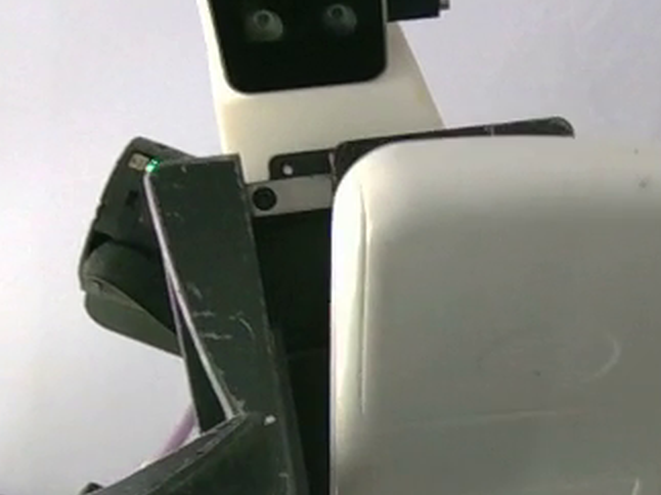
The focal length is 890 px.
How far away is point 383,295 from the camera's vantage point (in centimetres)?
10.9

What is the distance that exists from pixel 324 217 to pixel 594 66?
20.11 inches

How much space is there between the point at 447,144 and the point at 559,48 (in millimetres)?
618

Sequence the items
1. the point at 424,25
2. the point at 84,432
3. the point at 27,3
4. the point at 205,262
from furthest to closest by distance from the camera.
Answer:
1. the point at 84,432
2. the point at 27,3
3. the point at 424,25
4. the point at 205,262

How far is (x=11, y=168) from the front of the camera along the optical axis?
78.4 cm

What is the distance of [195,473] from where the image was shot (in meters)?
0.120

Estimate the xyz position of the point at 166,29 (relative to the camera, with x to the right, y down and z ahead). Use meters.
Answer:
(-0.117, -0.163, 0.733)

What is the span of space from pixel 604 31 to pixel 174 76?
0.335 metres

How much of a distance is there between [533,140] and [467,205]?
0.045 ft

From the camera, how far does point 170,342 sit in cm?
32.6

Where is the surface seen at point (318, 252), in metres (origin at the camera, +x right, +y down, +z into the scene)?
(-0.002, 0.002, 0.240)

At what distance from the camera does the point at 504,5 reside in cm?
68.5

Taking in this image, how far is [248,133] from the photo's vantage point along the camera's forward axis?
0.247 metres

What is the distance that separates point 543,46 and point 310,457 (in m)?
0.570

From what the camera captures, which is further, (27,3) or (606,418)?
(27,3)

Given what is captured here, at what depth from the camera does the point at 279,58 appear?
0.240 m

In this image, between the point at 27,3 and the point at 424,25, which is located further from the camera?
the point at 27,3

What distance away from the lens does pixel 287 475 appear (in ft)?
0.563

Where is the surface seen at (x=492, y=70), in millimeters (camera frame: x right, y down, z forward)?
(128, -139, 700)

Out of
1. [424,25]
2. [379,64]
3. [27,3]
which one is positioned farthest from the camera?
[27,3]

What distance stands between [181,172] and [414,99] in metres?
0.069

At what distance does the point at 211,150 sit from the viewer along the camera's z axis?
75.1 cm
